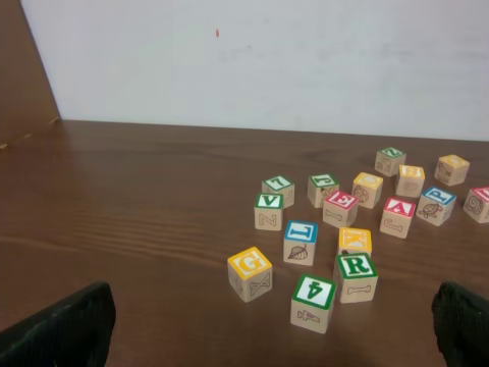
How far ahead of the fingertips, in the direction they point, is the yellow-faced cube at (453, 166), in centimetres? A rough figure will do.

Roughly 33 centimetres ahead of the tips.

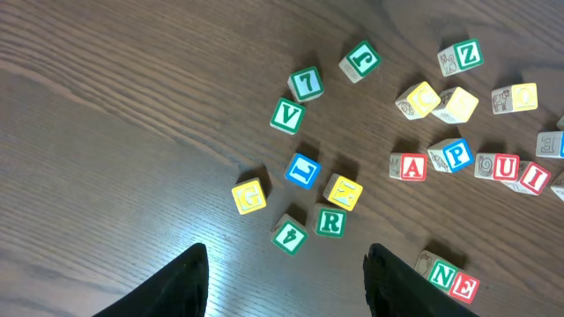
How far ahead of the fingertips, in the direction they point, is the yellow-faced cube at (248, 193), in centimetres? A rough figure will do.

Roughly 19 centimetres ahead of the tips.

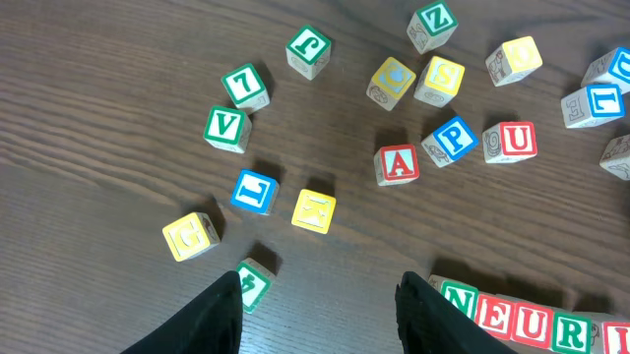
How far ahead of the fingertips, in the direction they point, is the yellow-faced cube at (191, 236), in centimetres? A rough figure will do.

Roughly 14 centimetres ahead of the tips.

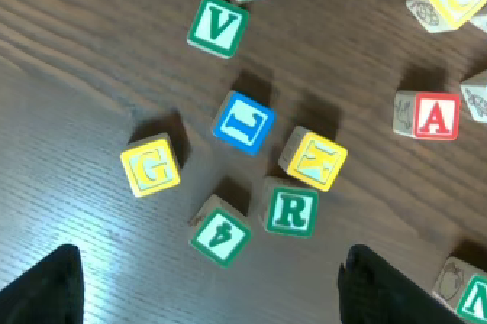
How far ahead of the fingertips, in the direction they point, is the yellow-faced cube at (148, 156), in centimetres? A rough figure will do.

Roughly 18 centimetres ahead of the tips.

